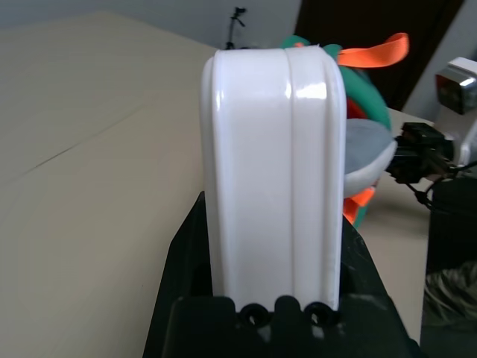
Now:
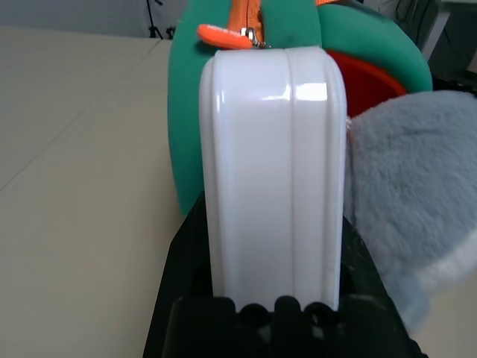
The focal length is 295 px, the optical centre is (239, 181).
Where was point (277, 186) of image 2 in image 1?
moved
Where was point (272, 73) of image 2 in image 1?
moved
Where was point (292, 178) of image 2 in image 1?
moved
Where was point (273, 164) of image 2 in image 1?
moved
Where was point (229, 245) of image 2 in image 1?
moved
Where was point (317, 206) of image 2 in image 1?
moved
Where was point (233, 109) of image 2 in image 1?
moved
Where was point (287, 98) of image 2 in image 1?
moved
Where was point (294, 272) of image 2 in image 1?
moved
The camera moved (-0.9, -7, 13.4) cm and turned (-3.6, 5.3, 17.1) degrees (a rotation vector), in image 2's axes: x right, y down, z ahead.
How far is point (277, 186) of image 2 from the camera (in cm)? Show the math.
Same point in image 1: it moved, so can't triangulate
Depth by eye ≈ 6.6 cm
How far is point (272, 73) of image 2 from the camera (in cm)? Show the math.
Same point in image 1: it moved, so can't triangulate
Depth by eye ≈ 6.4 cm
